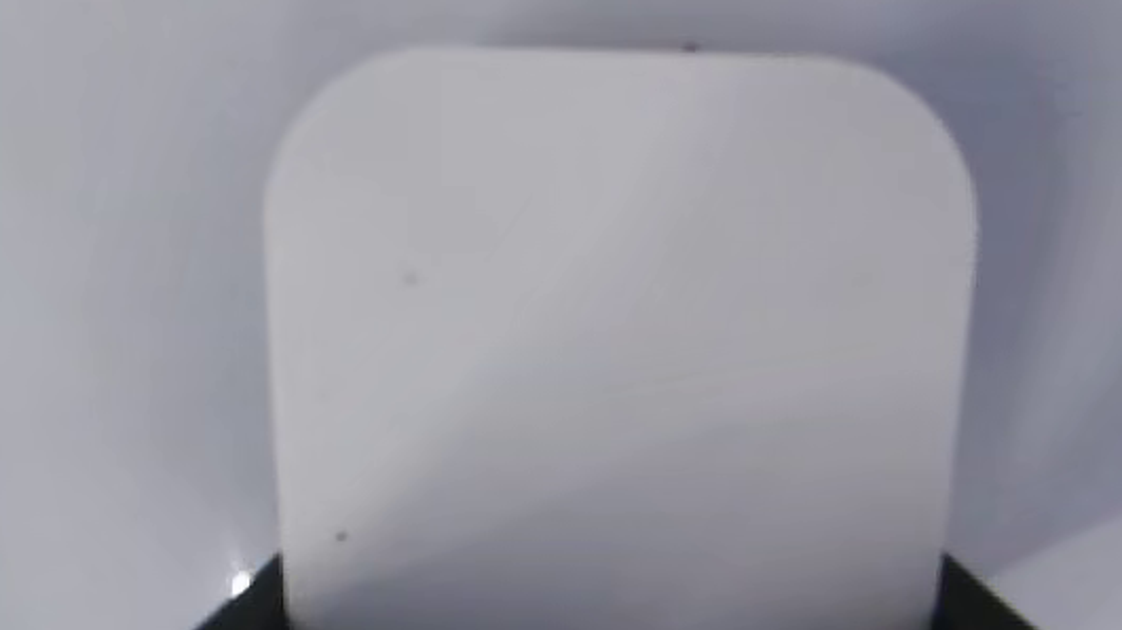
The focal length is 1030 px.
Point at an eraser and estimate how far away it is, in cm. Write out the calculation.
Location: (611, 383)
Edges: (279, 489), (949, 489)
Apparent span = 949 - 279 = 670 px
True span ≈ 6.0 cm
Distance = focal length · true span / apparent span = 1030 · 6.0 / 670 = 9.2 cm
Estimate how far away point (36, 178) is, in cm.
10.5
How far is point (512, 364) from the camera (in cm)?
9.0
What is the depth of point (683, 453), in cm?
9.2
